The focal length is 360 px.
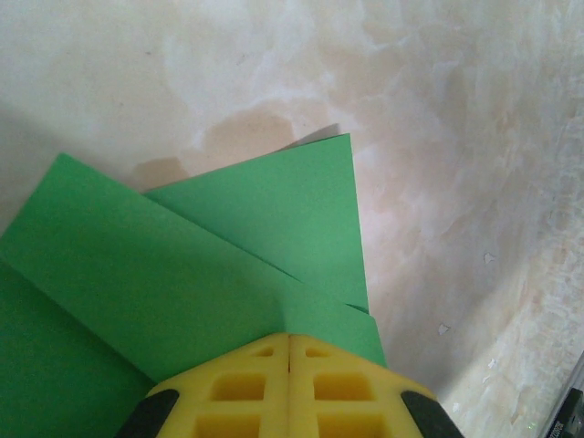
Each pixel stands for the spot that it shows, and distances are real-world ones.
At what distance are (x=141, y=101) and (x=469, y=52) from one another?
136 mm

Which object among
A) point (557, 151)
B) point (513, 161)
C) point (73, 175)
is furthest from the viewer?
point (557, 151)

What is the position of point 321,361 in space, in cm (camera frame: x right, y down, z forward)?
(0.8, 3.0, 7.6)

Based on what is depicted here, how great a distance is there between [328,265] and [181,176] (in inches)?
1.85

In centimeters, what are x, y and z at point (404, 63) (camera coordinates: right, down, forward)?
(3.9, -5.1, 11.6)

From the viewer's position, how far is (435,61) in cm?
12.8

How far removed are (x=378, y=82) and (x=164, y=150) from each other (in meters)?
0.071

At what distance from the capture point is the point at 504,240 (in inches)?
7.83

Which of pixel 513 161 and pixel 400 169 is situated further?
pixel 513 161

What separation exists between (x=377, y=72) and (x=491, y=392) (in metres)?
0.213

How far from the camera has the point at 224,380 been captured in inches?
2.85

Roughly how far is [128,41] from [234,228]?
4.0 cm

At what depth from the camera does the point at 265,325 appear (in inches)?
3.38

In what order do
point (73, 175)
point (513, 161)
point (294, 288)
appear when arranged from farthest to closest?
point (513, 161) > point (294, 288) > point (73, 175)

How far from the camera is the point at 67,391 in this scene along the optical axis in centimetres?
6.1

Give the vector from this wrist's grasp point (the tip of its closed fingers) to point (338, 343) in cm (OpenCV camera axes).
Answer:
(1.4, 0.1, 1.1)

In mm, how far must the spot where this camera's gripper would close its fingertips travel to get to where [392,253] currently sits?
54

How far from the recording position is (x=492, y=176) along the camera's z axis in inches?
6.93

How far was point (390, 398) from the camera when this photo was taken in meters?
0.062

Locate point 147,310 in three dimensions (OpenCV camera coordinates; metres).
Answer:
(-0.026, 0.016, 0.067)

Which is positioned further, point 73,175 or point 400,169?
point 400,169

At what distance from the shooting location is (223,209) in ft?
0.250

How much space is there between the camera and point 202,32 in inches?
2.76

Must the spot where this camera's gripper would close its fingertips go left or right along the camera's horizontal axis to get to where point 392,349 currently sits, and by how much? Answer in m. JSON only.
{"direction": "right", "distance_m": 0.039}

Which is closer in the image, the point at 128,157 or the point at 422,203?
the point at 128,157

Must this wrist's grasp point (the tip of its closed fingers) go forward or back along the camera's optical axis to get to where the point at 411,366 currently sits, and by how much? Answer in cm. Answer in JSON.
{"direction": "forward", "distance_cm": 5.2}

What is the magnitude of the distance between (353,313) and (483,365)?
0.473ft
